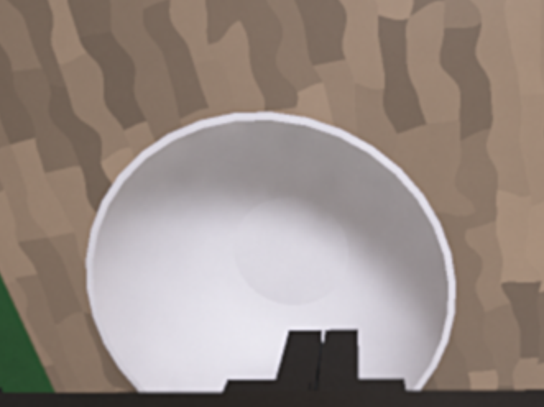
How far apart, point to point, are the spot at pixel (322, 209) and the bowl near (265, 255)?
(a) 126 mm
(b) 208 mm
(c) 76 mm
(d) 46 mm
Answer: d
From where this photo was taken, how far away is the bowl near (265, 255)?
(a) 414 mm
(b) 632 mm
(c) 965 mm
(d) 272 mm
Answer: d
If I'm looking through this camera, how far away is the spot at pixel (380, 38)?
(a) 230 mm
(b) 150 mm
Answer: a
